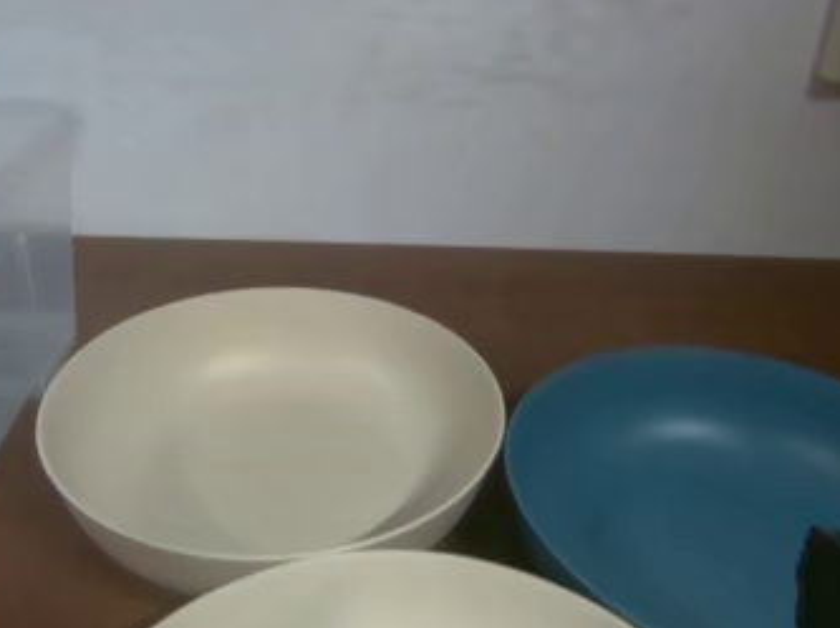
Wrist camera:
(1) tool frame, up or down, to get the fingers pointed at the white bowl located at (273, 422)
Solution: down
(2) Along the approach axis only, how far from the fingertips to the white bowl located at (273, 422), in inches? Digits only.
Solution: 11.2
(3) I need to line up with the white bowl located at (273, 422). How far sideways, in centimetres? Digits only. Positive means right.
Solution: -4.9
